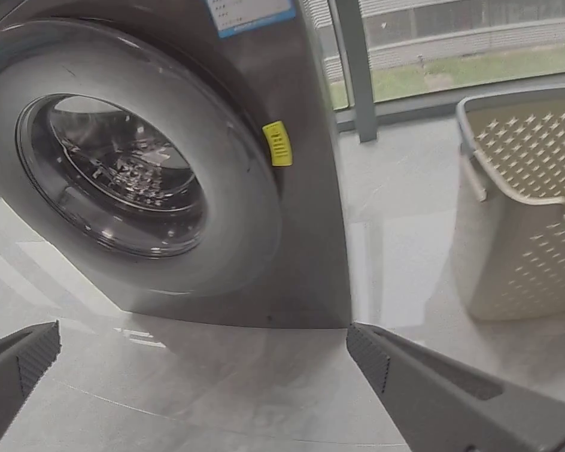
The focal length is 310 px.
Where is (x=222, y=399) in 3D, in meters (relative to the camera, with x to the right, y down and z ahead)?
(-0.106, 0.363, 0.608)

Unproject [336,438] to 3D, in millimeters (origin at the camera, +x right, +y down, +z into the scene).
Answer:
(115, 382, 527)

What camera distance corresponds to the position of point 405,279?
706 mm

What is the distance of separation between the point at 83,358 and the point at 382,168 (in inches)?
39.80

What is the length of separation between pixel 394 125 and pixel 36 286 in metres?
1.418

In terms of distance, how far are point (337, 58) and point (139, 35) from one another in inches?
31.54

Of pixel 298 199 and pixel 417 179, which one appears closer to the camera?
pixel 298 199

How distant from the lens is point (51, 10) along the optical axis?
0.635 ft

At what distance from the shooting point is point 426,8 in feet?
2.506

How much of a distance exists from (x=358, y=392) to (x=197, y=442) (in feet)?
1.051

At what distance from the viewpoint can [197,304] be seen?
2.105 ft

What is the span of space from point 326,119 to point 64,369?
0.888 m

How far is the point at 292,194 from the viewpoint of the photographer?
0.366 meters

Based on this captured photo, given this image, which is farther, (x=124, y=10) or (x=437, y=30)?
(x=437, y=30)

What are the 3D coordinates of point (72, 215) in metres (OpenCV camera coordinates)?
(-0.350, -0.007, 0.448)

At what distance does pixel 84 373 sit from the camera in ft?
2.209

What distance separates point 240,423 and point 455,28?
1.164 meters

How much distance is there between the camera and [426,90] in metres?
0.981

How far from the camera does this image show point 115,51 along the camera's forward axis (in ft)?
0.694

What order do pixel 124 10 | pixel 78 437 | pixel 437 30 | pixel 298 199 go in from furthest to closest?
1. pixel 437 30
2. pixel 78 437
3. pixel 298 199
4. pixel 124 10

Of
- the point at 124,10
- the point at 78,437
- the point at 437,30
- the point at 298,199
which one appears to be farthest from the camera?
the point at 437,30

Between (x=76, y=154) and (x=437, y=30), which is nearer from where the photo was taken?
(x=76, y=154)

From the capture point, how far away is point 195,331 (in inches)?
28.45
